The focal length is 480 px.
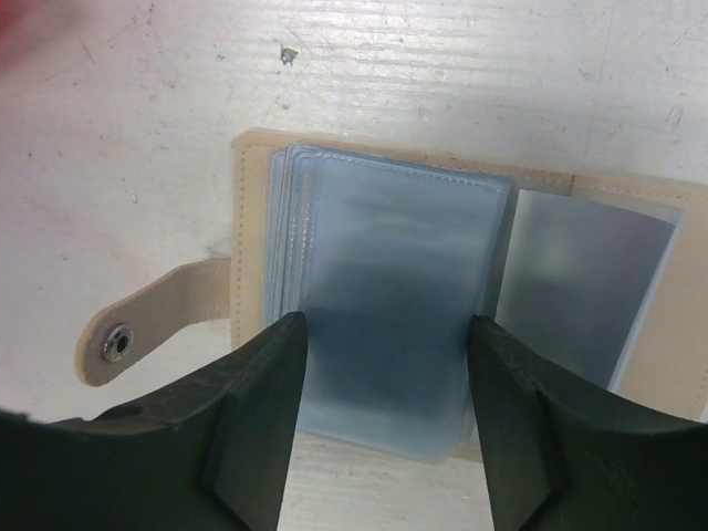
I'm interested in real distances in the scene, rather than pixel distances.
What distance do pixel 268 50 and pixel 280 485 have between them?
0.12m

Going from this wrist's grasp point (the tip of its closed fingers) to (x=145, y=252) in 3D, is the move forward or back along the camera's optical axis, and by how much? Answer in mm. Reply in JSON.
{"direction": "forward", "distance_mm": 21}

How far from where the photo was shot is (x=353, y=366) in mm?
153

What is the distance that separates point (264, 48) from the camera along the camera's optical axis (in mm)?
143

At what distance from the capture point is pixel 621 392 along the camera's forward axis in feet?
0.51

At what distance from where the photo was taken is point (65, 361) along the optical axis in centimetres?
19.0

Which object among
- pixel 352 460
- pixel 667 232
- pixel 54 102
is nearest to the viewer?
pixel 667 232

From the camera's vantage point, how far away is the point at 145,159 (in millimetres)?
160

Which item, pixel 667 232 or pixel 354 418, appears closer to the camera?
pixel 667 232

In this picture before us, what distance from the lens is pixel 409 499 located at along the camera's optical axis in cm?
18.3

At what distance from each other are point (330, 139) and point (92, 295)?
0.340ft

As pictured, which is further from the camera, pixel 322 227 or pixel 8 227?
pixel 8 227

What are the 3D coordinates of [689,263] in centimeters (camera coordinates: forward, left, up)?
(13.9, -10.4, 0.0)

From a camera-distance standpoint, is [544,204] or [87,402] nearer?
[544,204]

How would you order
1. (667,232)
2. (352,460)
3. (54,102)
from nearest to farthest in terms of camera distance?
(667,232) < (54,102) < (352,460)

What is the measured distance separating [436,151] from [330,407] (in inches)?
3.51

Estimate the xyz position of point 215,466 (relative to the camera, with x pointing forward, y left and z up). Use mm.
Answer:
(73, 20, -30)

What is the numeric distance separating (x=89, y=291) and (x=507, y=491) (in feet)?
0.51

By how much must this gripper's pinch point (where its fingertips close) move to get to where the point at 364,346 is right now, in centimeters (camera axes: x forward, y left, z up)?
(0.2, 0.7, -0.7)

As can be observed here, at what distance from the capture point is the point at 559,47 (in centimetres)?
12.9

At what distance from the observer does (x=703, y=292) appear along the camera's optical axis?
0.14 meters

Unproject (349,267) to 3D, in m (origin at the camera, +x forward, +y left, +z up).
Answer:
(0.145, 0.001, -0.001)

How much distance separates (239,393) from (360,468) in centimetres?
11.3

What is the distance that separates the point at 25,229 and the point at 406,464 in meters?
0.16

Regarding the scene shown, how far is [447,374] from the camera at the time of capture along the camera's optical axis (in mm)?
148

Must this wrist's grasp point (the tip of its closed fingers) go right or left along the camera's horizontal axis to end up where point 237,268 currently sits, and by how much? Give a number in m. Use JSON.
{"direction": "left", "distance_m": 0.049}

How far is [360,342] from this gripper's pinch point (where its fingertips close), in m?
0.01
